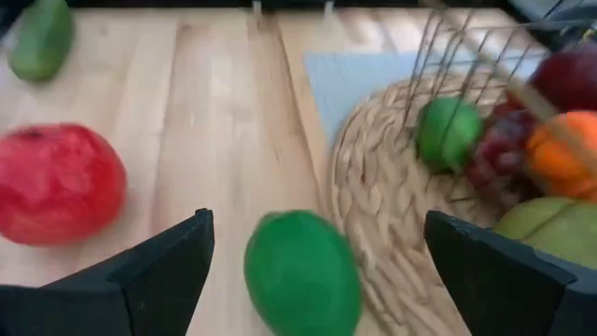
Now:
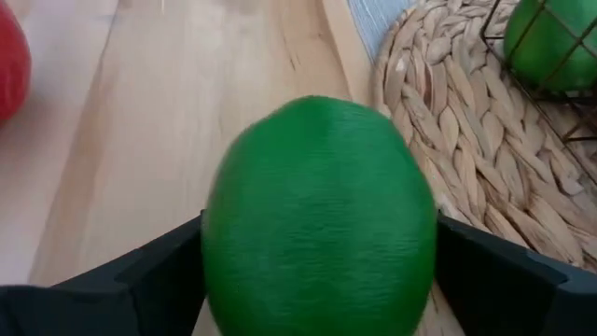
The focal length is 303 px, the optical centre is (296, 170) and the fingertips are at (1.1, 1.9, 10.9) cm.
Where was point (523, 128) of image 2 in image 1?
[425, 193]
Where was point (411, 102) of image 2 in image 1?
[352, 182]
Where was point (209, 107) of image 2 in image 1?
[227, 192]
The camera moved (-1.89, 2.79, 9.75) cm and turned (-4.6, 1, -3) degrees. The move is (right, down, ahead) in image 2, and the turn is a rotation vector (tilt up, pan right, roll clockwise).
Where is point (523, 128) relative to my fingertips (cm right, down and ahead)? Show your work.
Same point in image 1: (425, 193)
Lens distortion: small
Without the rotation = (425, 193) rotated by (4.6, -1, 3) degrees = (418, 175)
Shift in x = 418 - 523 = -105 px
Pixels from centre = 418 - 296 = 122 px
Depth = (focal length * move right - pixels from centre * move ahead) / shift = (303 * (-1.89) - 122 * 9.75) / (-105) = (-572.67 - 1189.5) / (-105) = -1762.17 / (-105) = 16.8 cm
Right of the camera ≈ 12.8 cm
Down from the camera ≈ -2.3 cm
From the fingertips = (right, down, depth) - fingertips = (12.8, -2.3, 16.8) - (1.1, 1.9, 10.9) = (11.7, -4.2, 5.9) cm
Between the fingers? no
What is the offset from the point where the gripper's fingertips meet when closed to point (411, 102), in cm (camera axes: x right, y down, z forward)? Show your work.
Same point in image 1: (352, 182)
Lens distortion: small
Without the rotation = (352, 182) rotated by (4.6, -1, 3) degrees = (346, 160)
Shift in x = 346 - 411 = -65 px
Pixels from centre = 346 - 296 = 50 px
Depth = (focal length * move right - pixels from centre * move ahead) / shift = (303 * (-1.89) - 50 * 9.75) / (-65) = (-572.67 - 487.5) / (-65) = -1060.17 / (-65) = 16.3 cm
Right of the camera = (x - centre x) * depth / focal length = (411 - 296) * 16.3 / 303 = 6.2 cm
Down from the camera = (y - centre y) * depth / focal length = (102 - 170) * 16.3 / 303 = -3.7 cm
From the fingertips = (right, down, depth) - fingertips = (6.2, -3.7, 16.3) - (1.1, 1.9, 10.9) = (5.1, -5.6, 5.4) cm
Between the fingers? no
